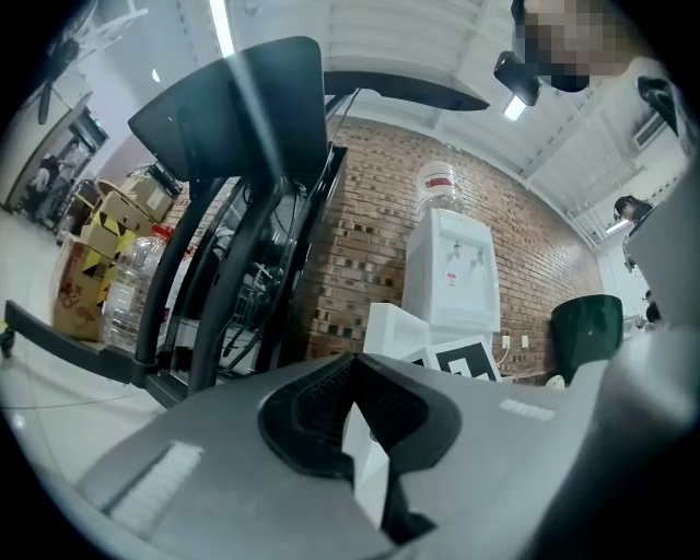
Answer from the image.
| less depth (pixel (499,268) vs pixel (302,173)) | Pixel (302,173) |
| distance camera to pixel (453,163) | 128.4 centimetres |
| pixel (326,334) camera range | 76.7 centimetres |
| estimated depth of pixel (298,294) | 40.6 centimetres |
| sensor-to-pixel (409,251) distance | 76.5 centimetres |
